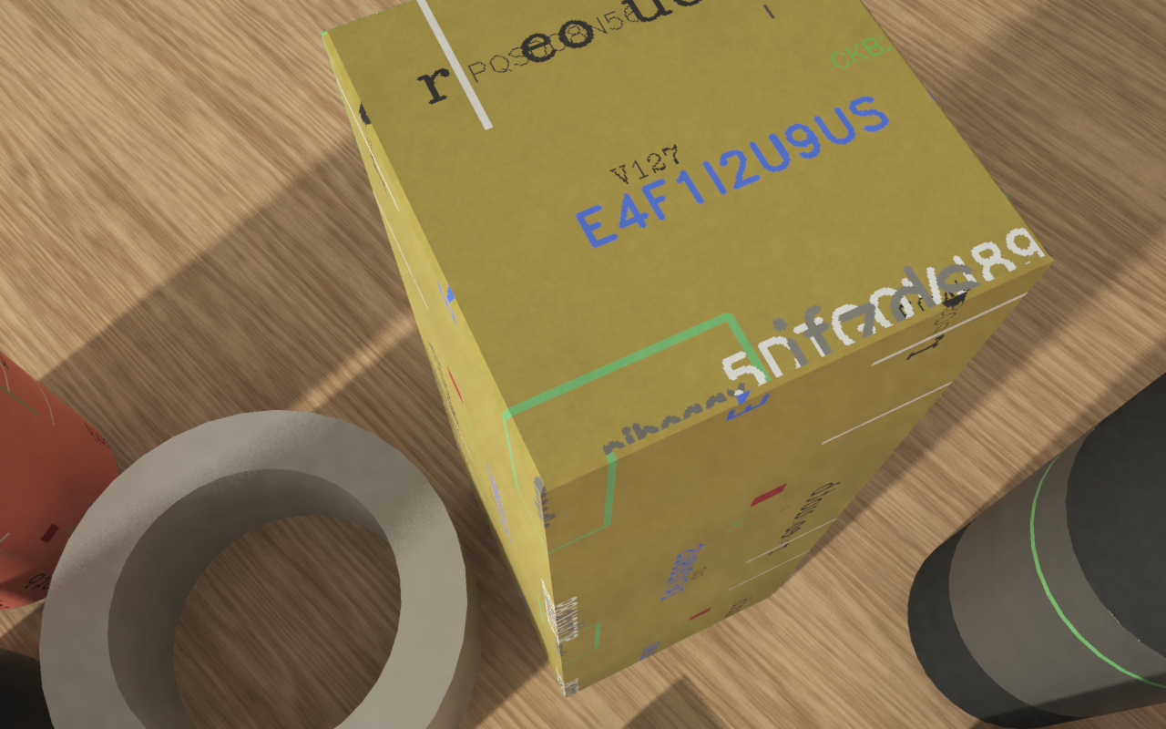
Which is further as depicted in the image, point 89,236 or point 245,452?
point 89,236

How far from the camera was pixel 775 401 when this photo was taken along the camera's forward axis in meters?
0.128

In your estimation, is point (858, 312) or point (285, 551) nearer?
point (858, 312)

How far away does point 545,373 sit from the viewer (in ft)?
0.403

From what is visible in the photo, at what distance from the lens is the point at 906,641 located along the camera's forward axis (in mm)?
319

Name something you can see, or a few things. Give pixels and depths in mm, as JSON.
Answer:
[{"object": "box", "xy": [672, 282], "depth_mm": 127}]

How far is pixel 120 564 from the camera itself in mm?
280

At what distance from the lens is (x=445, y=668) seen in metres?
0.269

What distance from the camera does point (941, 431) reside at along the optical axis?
13.61 inches

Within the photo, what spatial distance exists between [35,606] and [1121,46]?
0.434m

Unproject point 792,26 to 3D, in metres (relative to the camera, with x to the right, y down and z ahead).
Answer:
(0.029, -0.046, 0.143)

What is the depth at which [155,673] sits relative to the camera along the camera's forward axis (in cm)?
29.9

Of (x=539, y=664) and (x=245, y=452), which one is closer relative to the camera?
(x=245, y=452)

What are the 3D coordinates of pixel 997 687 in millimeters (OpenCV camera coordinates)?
(109, 85, 277)

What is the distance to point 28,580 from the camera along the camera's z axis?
305 mm

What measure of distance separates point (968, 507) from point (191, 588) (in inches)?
9.63

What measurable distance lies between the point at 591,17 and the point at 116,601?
214 millimetres

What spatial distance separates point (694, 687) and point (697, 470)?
19.2 cm
